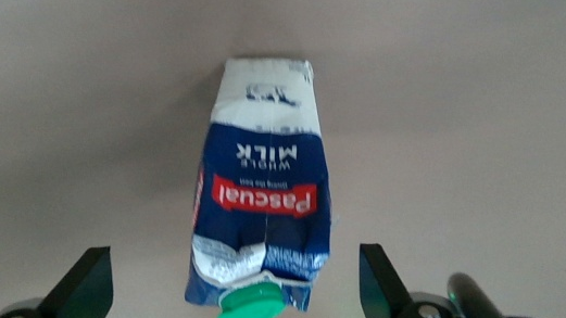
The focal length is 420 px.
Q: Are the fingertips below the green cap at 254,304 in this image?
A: No.
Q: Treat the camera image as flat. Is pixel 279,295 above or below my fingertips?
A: In the camera image, pixel 279,295 is below the fingertips.
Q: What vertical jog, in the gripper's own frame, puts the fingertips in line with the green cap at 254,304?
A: It's 4.2 centimeters down in the gripper's frame.
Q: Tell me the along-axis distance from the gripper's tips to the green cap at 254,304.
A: Close to 3.1 centimeters.
